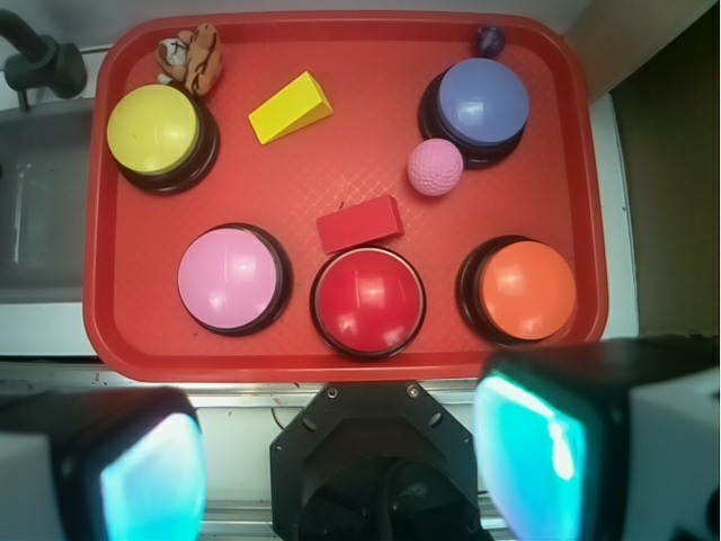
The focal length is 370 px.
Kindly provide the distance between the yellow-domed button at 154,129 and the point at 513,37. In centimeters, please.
30.9 centimeters.
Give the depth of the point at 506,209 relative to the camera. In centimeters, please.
30.2 centimeters.
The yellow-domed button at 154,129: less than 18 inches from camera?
Yep.
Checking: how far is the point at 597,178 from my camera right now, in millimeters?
288 millimeters.
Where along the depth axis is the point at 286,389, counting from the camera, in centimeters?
28.6 centimeters.
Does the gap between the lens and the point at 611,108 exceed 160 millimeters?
Yep.
